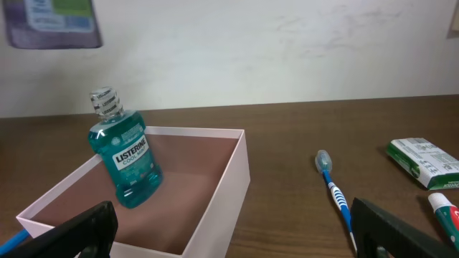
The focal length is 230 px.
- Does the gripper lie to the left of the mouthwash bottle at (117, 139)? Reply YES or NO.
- NO
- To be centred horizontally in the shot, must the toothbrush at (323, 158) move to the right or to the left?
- Left
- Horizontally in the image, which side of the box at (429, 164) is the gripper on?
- Left
